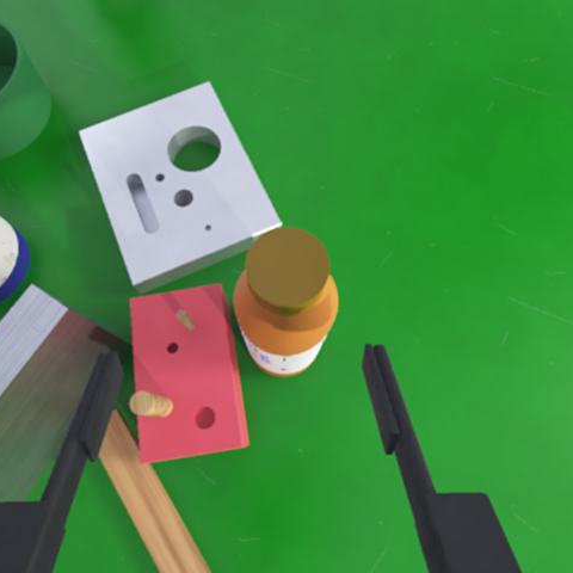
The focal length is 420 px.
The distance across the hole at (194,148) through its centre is 4 centimeters.
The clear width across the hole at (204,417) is 1 centimeter.
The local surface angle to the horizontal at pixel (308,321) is 69 deg.
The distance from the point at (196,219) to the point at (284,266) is 15 centimeters.
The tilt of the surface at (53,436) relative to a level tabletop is 90 deg.
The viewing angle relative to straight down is 19 deg.
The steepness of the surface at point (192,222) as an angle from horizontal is 0 deg.
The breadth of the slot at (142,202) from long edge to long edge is 1 centimeter.
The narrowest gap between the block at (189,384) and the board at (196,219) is 2 centimeters.
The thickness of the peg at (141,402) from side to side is 1 centimeter.
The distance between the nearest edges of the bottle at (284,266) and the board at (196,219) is 5 centimeters.
